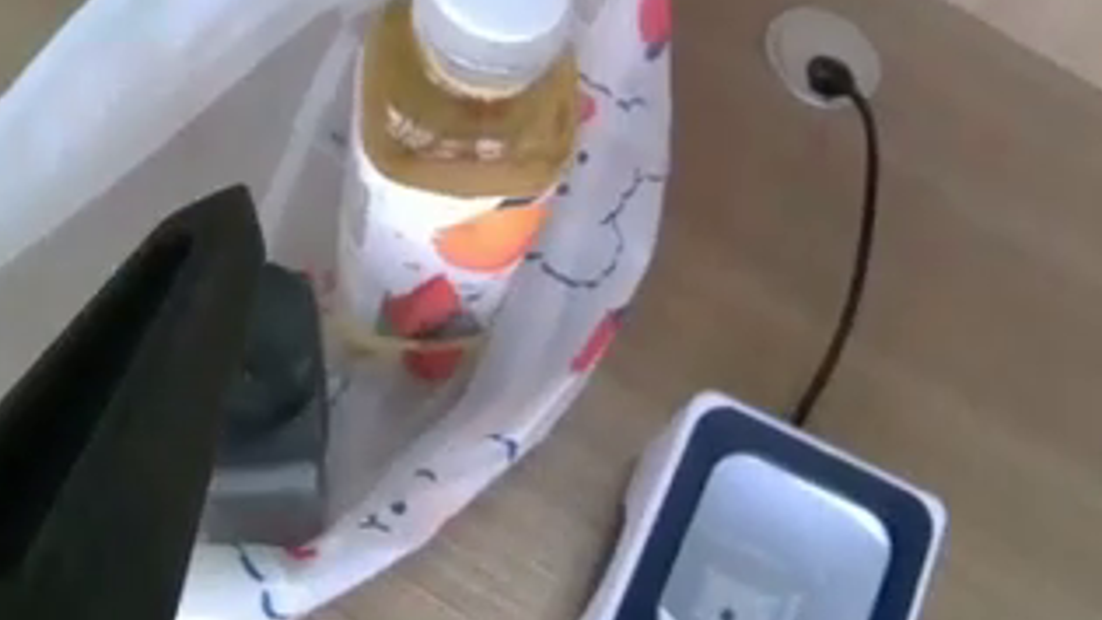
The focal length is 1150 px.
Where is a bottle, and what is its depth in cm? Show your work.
Pixel: (463, 106)
Edge pixels: (350, 138), (569, 163)
Span in pixels = sqrt((569 - 350)^2 + (163 - 138)^2) = 220 px
Real span: about 6.1 cm
Distance = focal length * real span / span in pixels = 1150 * 6.1 / 220 = 31.9 cm
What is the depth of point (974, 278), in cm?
51.2
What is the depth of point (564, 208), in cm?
40.7
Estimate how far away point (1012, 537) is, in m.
0.45
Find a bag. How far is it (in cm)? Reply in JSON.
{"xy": [176, 99], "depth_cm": 37.3}
